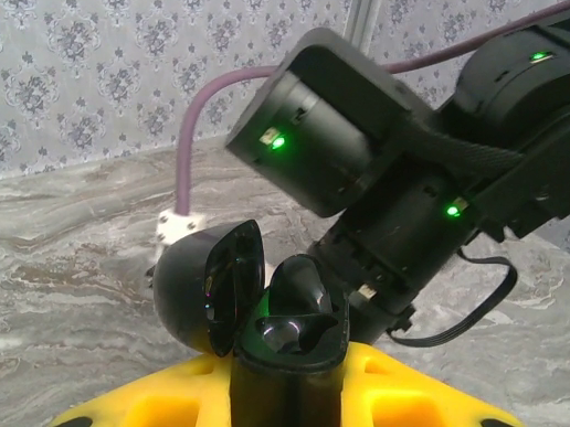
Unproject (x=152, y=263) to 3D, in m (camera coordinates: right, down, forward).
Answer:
(-0.144, 0.054, 0.468)

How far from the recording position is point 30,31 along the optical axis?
50.4 cm

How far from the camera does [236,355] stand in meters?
0.068

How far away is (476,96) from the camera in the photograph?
17.0 centimetres

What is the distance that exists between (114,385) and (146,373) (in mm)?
27

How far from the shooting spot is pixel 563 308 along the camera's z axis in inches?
20.88

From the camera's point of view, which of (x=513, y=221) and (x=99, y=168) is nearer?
(x=513, y=221)

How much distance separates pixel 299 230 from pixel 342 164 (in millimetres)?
387

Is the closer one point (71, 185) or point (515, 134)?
point (515, 134)

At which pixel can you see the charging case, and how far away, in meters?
(289,332), 0.075 meters

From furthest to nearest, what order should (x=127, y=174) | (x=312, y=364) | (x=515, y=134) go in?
(x=127, y=174) > (x=515, y=134) > (x=312, y=364)

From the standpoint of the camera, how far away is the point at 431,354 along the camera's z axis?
1.422ft

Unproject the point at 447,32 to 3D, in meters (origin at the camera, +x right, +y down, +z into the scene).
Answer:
(0.284, -0.316, 0.758)

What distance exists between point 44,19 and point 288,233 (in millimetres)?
396

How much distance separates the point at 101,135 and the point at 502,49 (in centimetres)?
58.5

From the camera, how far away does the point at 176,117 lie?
2.314 feet

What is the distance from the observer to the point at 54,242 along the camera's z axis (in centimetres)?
46.8

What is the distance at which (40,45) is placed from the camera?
1.701 ft
